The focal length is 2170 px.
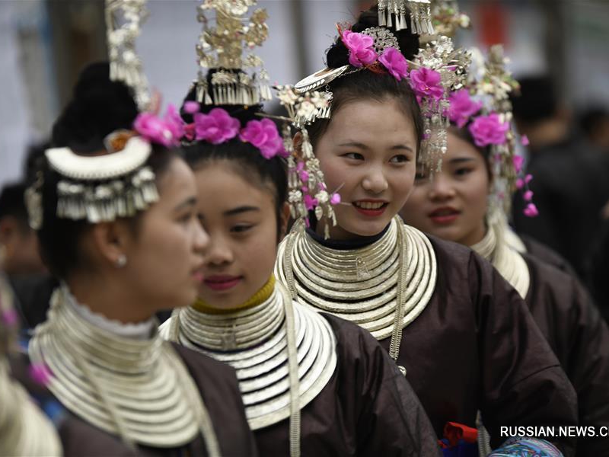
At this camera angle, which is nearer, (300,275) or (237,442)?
(237,442)

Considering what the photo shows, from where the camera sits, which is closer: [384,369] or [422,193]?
[384,369]

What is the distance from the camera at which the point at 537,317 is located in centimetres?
764

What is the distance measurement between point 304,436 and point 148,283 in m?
1.00

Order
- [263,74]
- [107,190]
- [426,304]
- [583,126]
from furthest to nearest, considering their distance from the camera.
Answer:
[583,126], [426,304], [263,74], [107,190]

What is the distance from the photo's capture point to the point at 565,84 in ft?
73.9

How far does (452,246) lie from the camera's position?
6.74 m

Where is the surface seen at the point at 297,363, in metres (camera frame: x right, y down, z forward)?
(-0.02, 0.33, 5.38)

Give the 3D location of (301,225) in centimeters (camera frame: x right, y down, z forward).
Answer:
(-1, -1, 661)

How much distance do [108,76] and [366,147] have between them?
5.79 feet

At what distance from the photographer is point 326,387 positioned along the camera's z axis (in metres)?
5.42

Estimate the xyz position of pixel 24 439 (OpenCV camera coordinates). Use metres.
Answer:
(-0.51, 0.38, 3.93)

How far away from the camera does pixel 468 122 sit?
26.1 feet

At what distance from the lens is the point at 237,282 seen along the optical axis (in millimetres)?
5164

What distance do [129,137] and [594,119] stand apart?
18806 millimetres

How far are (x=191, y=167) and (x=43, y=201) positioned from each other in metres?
0.76

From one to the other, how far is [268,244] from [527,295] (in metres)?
2.71

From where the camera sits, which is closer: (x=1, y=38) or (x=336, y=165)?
(x=336, y=165)

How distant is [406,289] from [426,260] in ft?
0.57

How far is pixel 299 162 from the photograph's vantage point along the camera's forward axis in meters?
5.74

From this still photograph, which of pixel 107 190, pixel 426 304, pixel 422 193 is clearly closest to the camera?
pixel 107 190

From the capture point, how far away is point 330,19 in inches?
706

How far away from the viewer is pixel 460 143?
7853 mm
